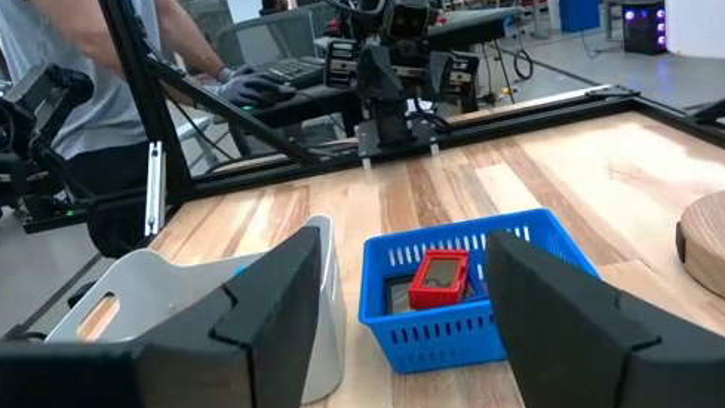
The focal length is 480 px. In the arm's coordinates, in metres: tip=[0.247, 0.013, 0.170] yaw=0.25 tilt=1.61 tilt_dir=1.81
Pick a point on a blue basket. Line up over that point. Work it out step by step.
Blue basket: pixel (439, 339)
Going straight down, the gripper lands: below the picture
Error right in the picture ≈ 0.009 m
Error up in the picture ≈ 0.165 m
Picture right, in the arm's axes = (cos(yaw), sin(yaw)) = (cos(0.25), sin(0.25)) = (0.969, 0.247)
Picture up, in the arm's axes = (-sin(yaw), cos(yaw)) = (-0.247, 0.969)
Move = error right × picture right + error up × picture up = 0.009 × (0.969, 0.247) + 0.165 × (-0.247, 0.969) = (-0.032, 0.162) m
Target = tip + move = (0.247, 0.013) + (-0.032, 0.162) = (0.215, 0.175) m
Distance to move = √((-0.032)² + 0.162²) = 0.165 m
Lined up to begin with (within 0.02 m)? 0.165 ≥ 0.02, so no
